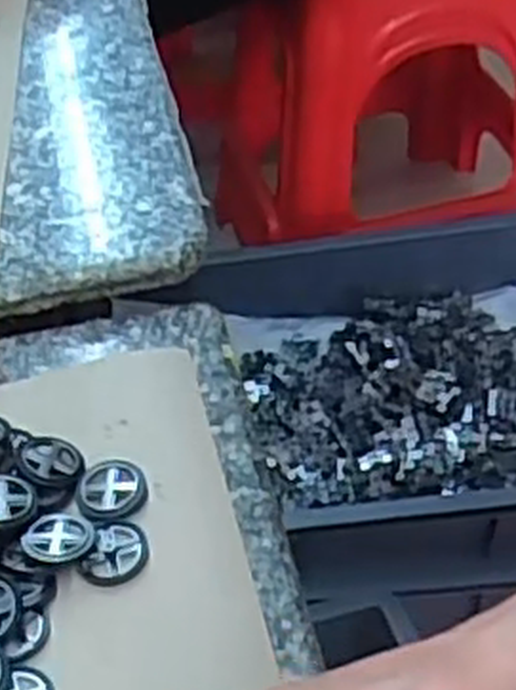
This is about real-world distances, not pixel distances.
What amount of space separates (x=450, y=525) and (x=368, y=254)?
1.246 feet

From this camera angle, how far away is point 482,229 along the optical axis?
128.0 cm

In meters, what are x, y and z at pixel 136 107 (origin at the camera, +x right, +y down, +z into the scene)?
(-0.065, -0.122, 0.582)

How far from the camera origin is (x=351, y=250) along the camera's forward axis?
1280 millimetres

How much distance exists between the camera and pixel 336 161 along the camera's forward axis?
1.530 metres

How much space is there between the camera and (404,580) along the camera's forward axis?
41.40 inches

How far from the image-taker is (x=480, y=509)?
3.309 feet

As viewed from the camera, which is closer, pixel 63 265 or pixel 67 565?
pixel 67 565

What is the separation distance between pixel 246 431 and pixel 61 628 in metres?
0.114

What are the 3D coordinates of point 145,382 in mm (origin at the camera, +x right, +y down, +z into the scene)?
(-48, 16, 460)

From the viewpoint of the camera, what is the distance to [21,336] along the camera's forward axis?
19.17 inches

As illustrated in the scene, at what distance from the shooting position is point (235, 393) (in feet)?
1.486

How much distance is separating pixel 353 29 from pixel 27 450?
36.43 inches

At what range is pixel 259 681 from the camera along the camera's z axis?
0.355m

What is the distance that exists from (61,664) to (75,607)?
0.077ft

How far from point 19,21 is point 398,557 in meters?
0.608

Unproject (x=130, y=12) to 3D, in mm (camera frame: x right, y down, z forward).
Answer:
(-76, -190, 655)

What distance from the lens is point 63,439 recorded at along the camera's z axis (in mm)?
426

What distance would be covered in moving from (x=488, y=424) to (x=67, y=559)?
0.848 meters
